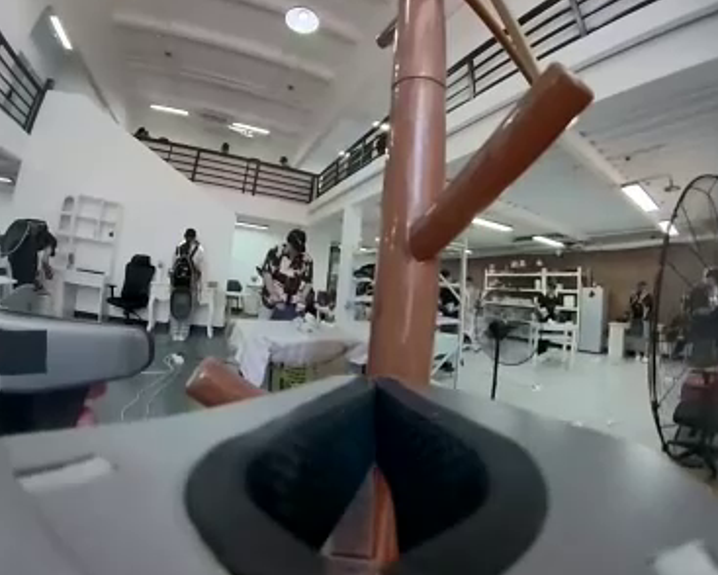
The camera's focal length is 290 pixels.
Where along the depth axis is the point at (306, 403), counting from the camera? Measure in cm.
I'd estimate 9.0 cm.
Check: the rack seen at (415, 143) nearer than 6 cm to camera? True or false?
false
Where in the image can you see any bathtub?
I can't see the bathtub here.
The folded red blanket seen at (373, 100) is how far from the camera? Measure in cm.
I can't see the folded red blanket here.
